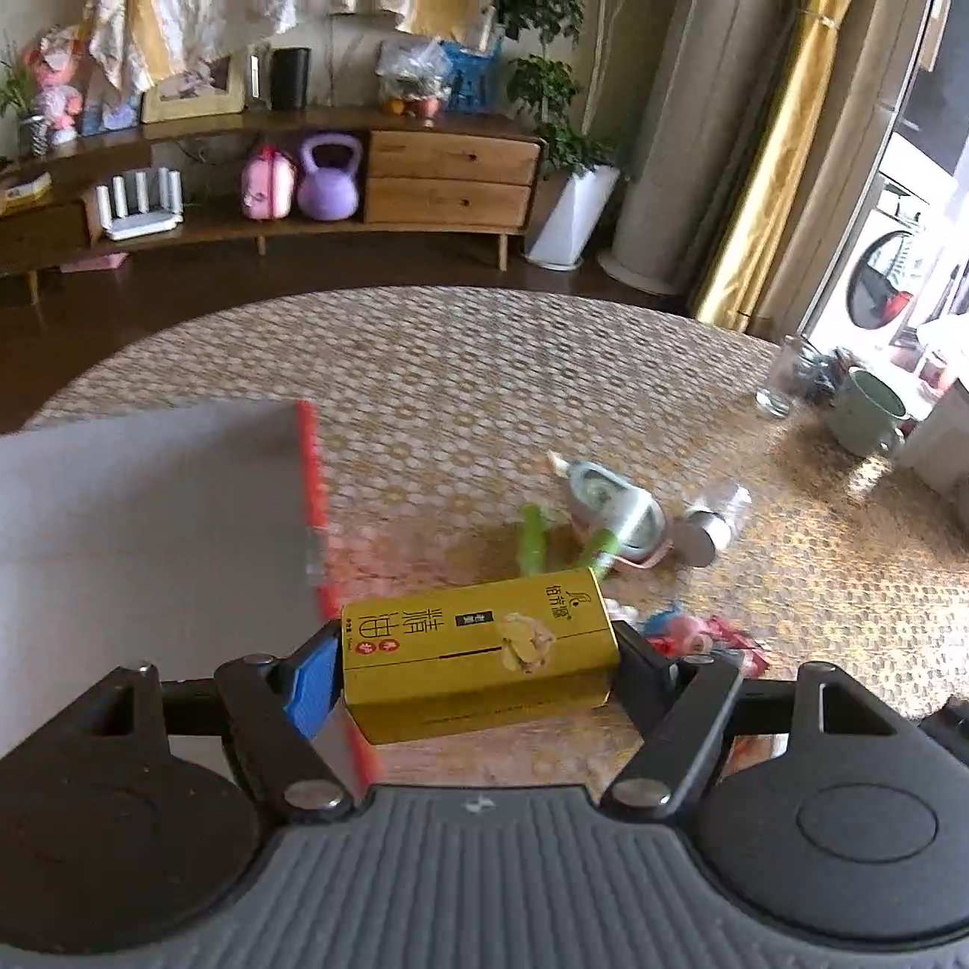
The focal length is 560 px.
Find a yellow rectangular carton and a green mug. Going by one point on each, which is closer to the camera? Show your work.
Yellow rectangular carton: pixel (448, 660), depth ≈ 12.1 cm
Green mug: pixel (866, 411), depth ≈ 49.7 cm
Comparison: 12.1 < 49.7
Answer: yellow rectangular carton
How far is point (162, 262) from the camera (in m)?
1.527
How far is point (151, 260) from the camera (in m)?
1.534
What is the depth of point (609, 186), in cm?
162.7
